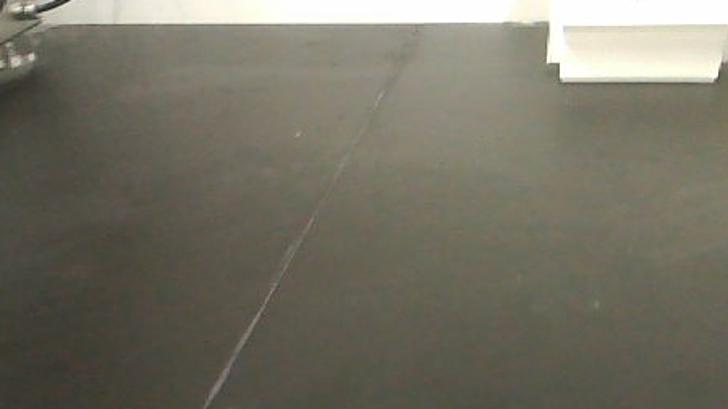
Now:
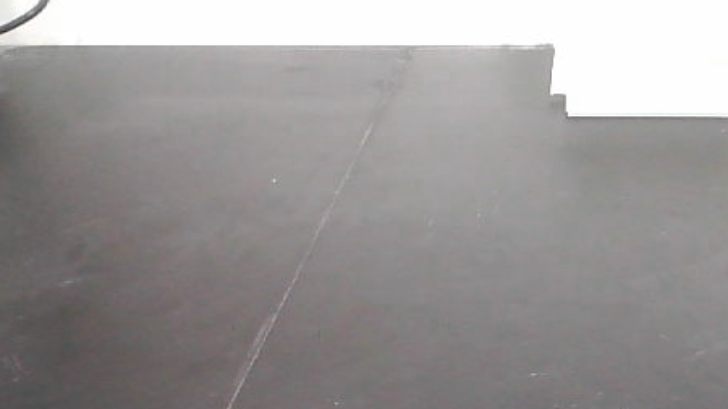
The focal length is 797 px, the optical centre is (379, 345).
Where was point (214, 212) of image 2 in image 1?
[244, 159]
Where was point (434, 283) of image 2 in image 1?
[435, 213]
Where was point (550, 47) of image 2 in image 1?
[547, 24]
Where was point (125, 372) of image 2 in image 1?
[174, 278]
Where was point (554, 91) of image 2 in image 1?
[549, 60]
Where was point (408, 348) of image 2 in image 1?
[411, 261]
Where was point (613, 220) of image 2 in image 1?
[594, 164]
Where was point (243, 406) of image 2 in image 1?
[273, 302]
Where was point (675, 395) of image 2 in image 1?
[632, 292]
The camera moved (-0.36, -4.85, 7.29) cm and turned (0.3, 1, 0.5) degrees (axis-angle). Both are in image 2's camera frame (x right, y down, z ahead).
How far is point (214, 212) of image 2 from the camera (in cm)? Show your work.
Match in image 1: (244, 159)
Lens distortion: small
Without the rotation = (244, 159) rotated by (-0.3, -1, -0.5) degrees = (228, 164)
Shift in y = 164 - 212 = -48 px
Pixels from centre = 164 - 345 = -181 px
Depth = (focal length · move down - pixels from centre · move ahead) / shift = (797 · (-4.85) - (-181) · 7.29) / (-48) = (-3865.45 - (-1319.49)) / (-48) = -2545.96 / (-48) = 53.0 cm
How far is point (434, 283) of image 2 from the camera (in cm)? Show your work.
Match in image 1: (435, 213)
Lens distortion: small
Without the rotation = (435, 213) rotated by (-0.3, -1, -0.5) degrees = (420, 217)
Shift in y = 217 - 283 = -66 px
Pixels from centre = 217 - 345 = -128 px
Depth = (focal length · move down - pixels from centre · move ahead) / shift = (797 · (-4.85) - (-128) · 7.29) / (-66) = (-3865.45 - (-933.12)) / (-66) = -2932.33 / (-66) = 44.4 cm
